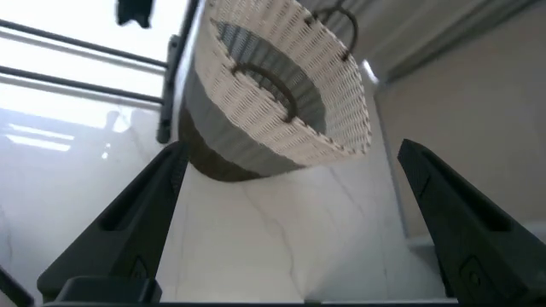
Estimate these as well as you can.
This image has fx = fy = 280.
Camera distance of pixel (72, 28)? 84.9 centimetres
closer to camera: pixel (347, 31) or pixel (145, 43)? pixel (145, 43)
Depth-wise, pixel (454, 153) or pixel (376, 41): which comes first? pixel (454, 153)
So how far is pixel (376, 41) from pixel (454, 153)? 67.0 centimetres
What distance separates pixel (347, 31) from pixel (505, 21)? 67.6 centimetres
